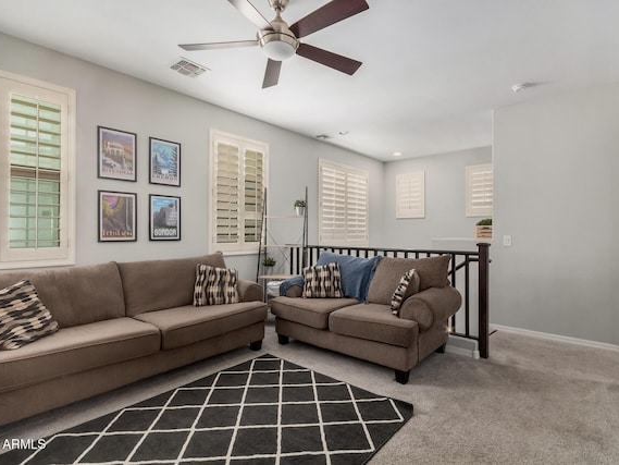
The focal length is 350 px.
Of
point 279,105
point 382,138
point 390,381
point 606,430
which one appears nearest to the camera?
point 606,430

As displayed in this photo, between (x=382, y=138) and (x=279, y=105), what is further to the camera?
(x=382, y=138)

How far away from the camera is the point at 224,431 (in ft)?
6.64

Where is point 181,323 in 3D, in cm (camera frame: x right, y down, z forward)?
(-101, 72, 274)

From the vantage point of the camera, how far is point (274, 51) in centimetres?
229

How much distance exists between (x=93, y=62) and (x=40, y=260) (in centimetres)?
187

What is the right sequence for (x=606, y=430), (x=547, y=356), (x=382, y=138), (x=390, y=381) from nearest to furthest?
1. (x=606, y=430)
2. (x=390, y=381)
3. (x=547, y=356)
4. (x=382, y=138)

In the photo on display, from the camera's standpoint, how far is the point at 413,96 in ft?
12.9

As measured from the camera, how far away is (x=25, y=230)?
2929 millimetres

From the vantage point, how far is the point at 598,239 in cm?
358

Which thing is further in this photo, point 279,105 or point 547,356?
point 279,105

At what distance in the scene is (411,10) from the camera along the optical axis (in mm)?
2403

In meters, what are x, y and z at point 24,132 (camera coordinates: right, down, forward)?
(-2.36, -0.83, 2.93)

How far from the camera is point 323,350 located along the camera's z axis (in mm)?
3402

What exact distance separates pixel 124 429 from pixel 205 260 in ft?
6.17

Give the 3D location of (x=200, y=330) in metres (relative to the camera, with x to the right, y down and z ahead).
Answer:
(-0.89, 0.80, 2.85)

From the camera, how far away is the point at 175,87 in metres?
3.81

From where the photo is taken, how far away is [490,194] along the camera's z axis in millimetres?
6090

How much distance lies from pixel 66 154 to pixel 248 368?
2.49 metres

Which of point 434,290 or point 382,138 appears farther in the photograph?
point 382,138

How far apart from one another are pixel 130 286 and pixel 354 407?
87.3 inches

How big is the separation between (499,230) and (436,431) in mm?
3017

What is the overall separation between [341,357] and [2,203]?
310 centimetres
